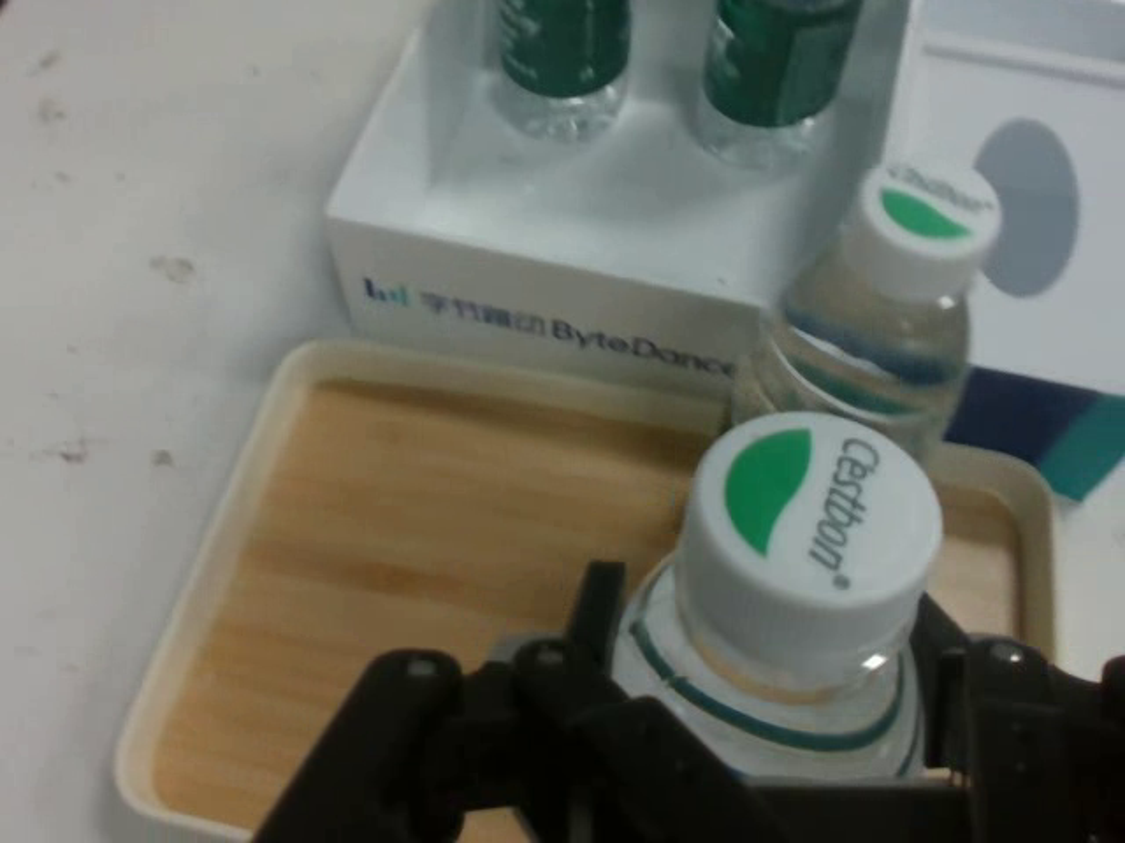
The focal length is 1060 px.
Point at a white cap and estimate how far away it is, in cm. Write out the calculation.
Pixel: (920, 236)
Edges: (893, 298), (949, 167)
Span in the image = sqrt((949 - 893)^2 + (298 - 167)^2) = 142 px
True span: about 3.3 cm
Distance = focal length * true span / span in the image = 1060 * 3.3 / 142 = 24.6 cm
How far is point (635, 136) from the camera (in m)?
0.510
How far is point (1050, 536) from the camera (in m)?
0.393
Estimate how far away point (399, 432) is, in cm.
42.7
